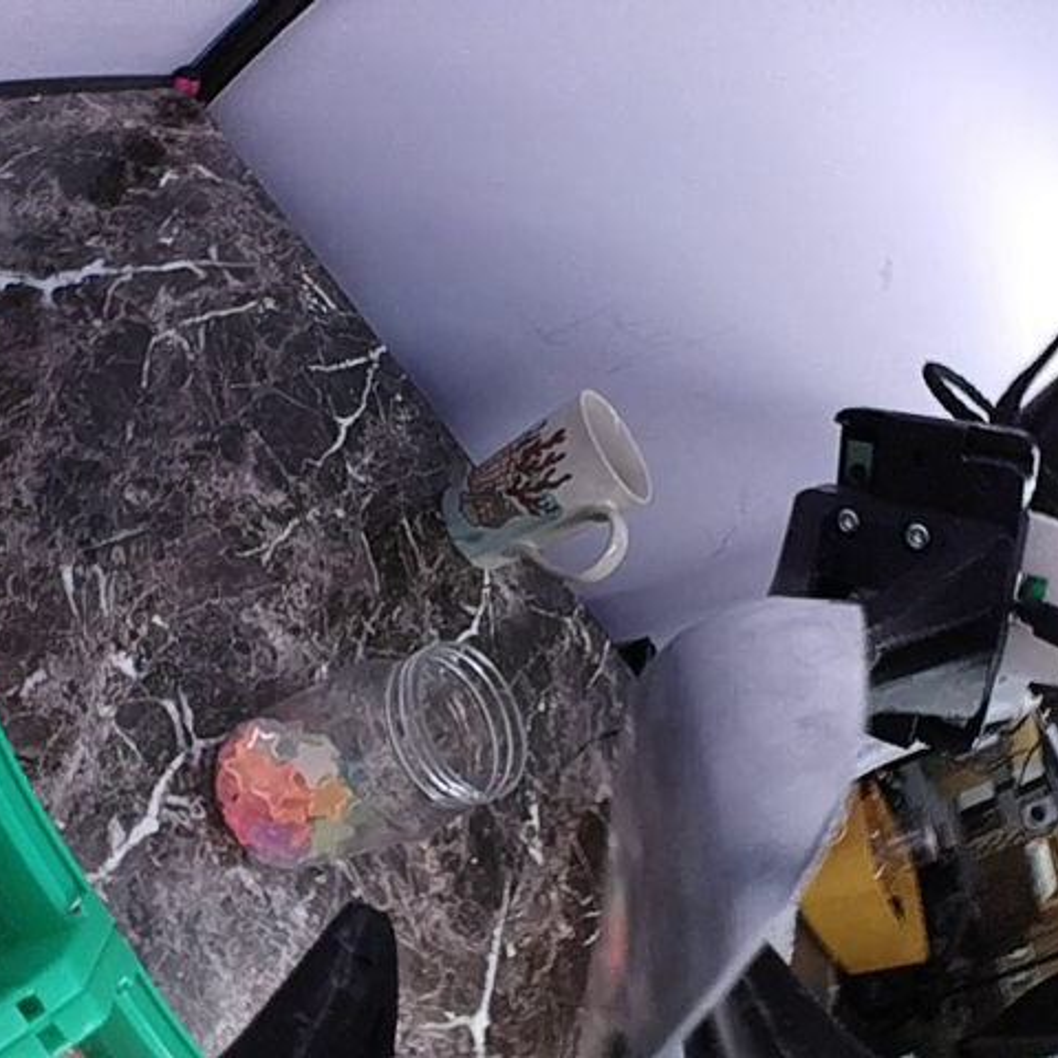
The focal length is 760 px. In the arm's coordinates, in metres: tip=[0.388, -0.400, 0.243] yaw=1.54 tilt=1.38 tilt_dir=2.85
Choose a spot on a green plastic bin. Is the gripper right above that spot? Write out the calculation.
Green plastic bin: at (27, 970)
Going straight down, the gripper lands at: (92, 989)
Offset right in the image: about -0.015 m
Offset up in the image: about 0.000 m
Image right, in the arm's axes = (cos(yaw), sin(yaw)) = (cos(1.54), sin(1.54)) = (0.031, 1.000)
Image up, in the arm's axes = (-sin(yaw), cos(yaw)) = (-1.000, 0.031)
Move = offset right * image right + offset up * image up = -0.015 * (0.031, 1.000) + 0.000 * (-1.000, 0.031) = (0.000, -0.015) m
Target = tip + move = (0.388, -0.400) + (0.000, -0.015) = (0.388, -0.415) m
Distance to move = sqrt(0.000^2 + (-0.015)^2) = 0.015 m
Lined up (within 0.02 m)? 0.015 < 0.02, so yes
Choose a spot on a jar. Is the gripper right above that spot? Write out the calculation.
Jar: at (391, 748)
Going straight down, the gripper lands at: (92, 989)
Offset right in the image: about 0.067 m
Offset up in the image: about 0.104 m
Image right, in the arm's axes = (cos(yaw), sin(yaw)) = (cos(1.54), sin(1.54)) = (0.031, 1.000)
Image up, in the arm's axes = (-sin(yaw), cos(yaw)) = (-1.000, 0.031)
Move = offset right * image right + offset up * image up = 0.067 * (0.031, 1.000) + 0.104 * (-1.000, 0.031) = (-0.102, 0.070) m
Target = tip + move = (0.388, -0.400) + (-0.102, 0.070) = (0.286, -0.330) m
Distance to move = sqrt((-0.102)^2 + 0.070^2) = 0.124 m
Lined up (within 0.02 m)? 0.124 >= 0.02, so no
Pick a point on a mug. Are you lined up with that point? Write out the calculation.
Mug: at (571, 472)
Going straight down, the gripper lands at: (92, 989)
Offset right in the image: about 0.187 m
Offset up in the image: about 0.375 m
Image right, in the arm's axes = (cos(yaw), sin(yaw)) = (cos(1.54), sin(1.54)) = (0.031, 1.000)
Image up, in the arm's axes = (-sin(yaw), cos(yaw)) = (-1.000, 0.031)
Move = offset right * image right + offset up * image up = 0.187 * (0.031, 1.000) + 0.375 * (-1.000, 0.031) = (-0.369, 0.199) m
Target = tip + move = (0.388, -0.400) + (-0.369, 0.199) = (0.019, -0.201) m
Distance to move = sqrt((-0.369)^2 + 0.199^2) = 0.419 m
Lined up (within 0.02 m)? 0.419 >= 0.02, so no
